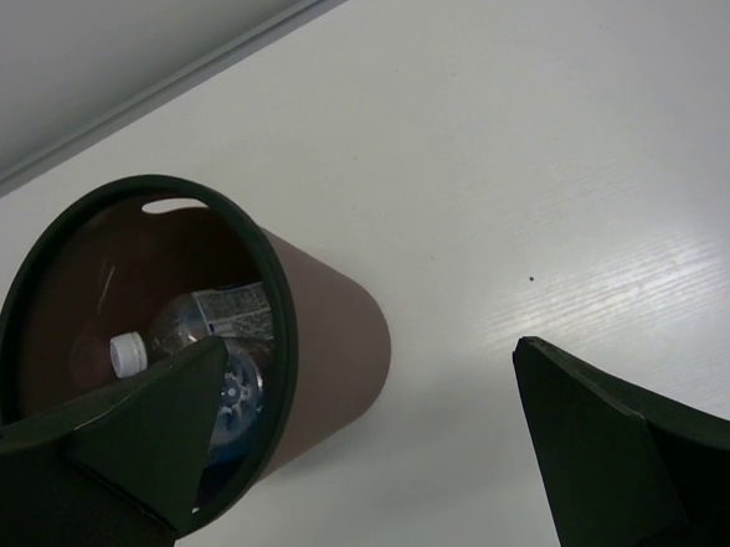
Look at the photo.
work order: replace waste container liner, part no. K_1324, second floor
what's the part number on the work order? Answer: the part number is K_1324.
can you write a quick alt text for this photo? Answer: a brown bin with plastic bottles inside lies on its side on a pale surface, with dark gripper fingers in the foreground.
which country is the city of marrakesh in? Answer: marrakesh is in morocco.
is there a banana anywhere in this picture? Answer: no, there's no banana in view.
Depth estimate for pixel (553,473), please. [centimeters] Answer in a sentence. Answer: Pixel (553,473) sits 12 centimeters from the camera.
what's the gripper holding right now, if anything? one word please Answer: nothing
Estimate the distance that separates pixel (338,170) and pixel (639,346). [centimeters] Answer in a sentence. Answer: A string stretched from pixel (338,170) to pixel (639,346) would measure 33 centimeters.
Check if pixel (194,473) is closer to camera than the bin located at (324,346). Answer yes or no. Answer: yes
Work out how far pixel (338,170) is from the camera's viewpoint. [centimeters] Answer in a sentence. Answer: Pixel (338,170) appears at a camera distance of 51 centimeters.
